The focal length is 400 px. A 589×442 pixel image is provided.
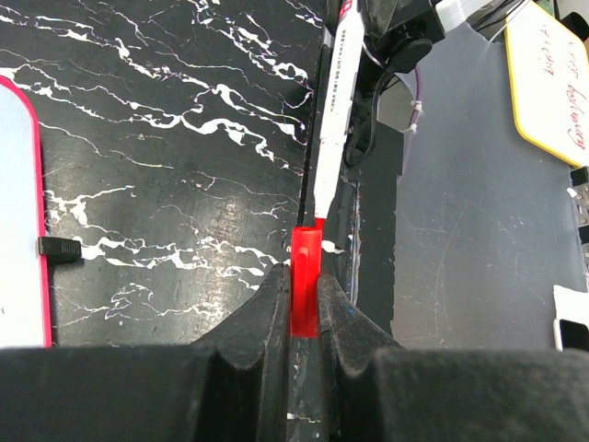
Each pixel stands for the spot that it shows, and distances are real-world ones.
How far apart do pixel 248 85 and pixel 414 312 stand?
312 millimetres

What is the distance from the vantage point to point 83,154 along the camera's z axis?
0.339 metres

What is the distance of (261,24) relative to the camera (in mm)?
467

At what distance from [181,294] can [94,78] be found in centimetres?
20.8

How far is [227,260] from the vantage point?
14.45 inches

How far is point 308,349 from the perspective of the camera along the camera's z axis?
37.6 centimetres

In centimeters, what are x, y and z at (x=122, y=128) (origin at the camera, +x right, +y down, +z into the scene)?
(-15.3, -8.2, 36.0)

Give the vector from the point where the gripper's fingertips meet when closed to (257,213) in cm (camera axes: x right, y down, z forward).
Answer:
(-3.9, -2.7, 24.4)

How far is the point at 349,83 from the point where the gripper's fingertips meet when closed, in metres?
0.071

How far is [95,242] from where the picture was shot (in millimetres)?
323

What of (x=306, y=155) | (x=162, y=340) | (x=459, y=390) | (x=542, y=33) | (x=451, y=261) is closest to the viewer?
(x=459, y=390)

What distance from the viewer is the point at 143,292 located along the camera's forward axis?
328 mm

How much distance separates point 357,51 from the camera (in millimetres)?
145

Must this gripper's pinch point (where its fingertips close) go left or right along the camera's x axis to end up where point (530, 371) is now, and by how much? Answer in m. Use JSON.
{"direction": "right", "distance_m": 0.016}

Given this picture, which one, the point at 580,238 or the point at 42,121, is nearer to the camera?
the point at 42,121

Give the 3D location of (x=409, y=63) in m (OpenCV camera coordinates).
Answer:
(0.120, -0.164, 0.411)

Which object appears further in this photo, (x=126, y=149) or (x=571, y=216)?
(x=571, y=216)

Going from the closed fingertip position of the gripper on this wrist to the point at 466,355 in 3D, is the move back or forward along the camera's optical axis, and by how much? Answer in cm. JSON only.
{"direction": "back", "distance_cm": 11.7}

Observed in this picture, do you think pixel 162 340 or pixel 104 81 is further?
pixel 104 81

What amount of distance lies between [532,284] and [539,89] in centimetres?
37.7

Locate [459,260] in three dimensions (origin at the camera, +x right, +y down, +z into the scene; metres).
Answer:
(0.211, 0.050, 0.498)

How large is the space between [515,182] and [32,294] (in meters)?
0.624

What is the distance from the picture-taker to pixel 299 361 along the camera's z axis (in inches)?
14.53

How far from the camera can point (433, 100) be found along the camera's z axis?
567 mm

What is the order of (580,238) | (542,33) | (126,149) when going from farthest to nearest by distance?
(542,33) → (580,238) → (126,149)

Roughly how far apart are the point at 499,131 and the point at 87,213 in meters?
0.590

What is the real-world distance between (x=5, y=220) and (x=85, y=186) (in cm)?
7.9
